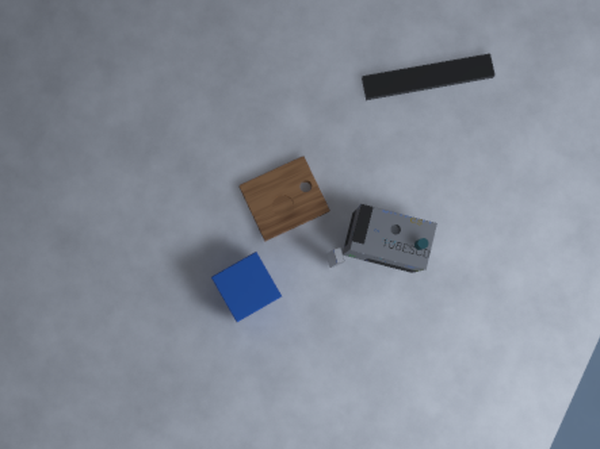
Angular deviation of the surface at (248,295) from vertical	90 deg
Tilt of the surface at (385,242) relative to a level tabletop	0 deg
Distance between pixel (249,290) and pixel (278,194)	5 in
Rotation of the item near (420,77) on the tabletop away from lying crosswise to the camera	11 deg
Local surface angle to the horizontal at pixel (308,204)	0 deg
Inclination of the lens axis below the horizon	80 deg
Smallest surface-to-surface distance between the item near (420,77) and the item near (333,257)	8 in
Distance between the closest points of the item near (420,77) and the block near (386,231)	6 in
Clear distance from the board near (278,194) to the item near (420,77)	4 in
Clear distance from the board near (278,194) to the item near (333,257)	2 in
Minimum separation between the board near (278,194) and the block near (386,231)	1 in
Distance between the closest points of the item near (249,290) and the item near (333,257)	3 in
